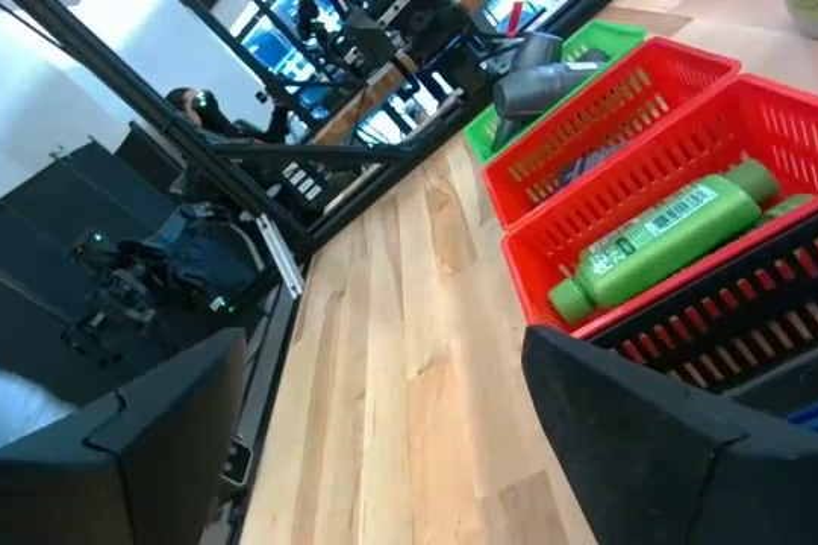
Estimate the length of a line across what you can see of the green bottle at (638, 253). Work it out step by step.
Actual size ≈ 12.3 cm
Edges: (554, 305), (771, 174)
Size in pixels = √((771 − 554)² + (305 − 174)²) = 253 px
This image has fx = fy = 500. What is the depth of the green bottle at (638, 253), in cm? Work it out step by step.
Distance = focal length × actual size ÷ size in pixels = 500 × 12.3 ÷ 253 = 24.3 cm
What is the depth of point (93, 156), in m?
3.319
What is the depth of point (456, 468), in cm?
29.8
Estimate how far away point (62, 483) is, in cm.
5.1
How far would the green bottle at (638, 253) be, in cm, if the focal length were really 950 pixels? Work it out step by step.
Distance = focal length × actual size ÷ size in pixels = 950 × 12.3 ÷ 253 = 46.2 cm
